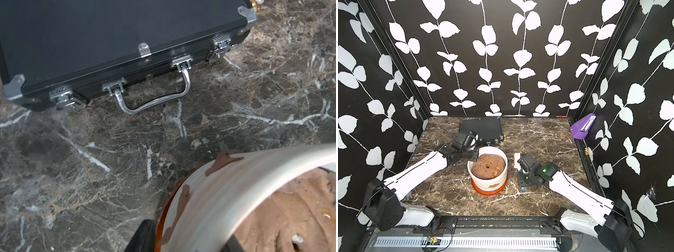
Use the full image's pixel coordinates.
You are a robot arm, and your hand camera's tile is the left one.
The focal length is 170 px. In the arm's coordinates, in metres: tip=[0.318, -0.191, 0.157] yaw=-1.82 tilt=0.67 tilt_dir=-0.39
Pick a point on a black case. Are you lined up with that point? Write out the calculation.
Black case: pixel (101, 27)
Going straight down, the gripper lands at: (182, 226)
Error right in the picture ≈ -0.083 m
Error up in the picture ≈ 0.176 m
Picture right, in the arm's axes = (cos(yaw), sin(yaw)) = (cos(-1.82), sin(-1.82)) = (-0.247, -0.969)
Picture up, in the arm's axes = (-sin(yaw), cos(yaw)) = (0.969, -0.247)
Move = error right * picture right + error up * picture up = -0.083 * (-0.247, -0.969) + 0.176 * (0.969, -0.247) = (0.191, 0.037) m
Target = tip + move = (0.318, -0.191) + (0.191, 0.037) = (0.509, -0.154) m
Distance to move = sqrt(0.191^2 + 0.037^2) = 0.195 m
Lined up (within 0.02 m)? 0.195 >= 0.02, so no
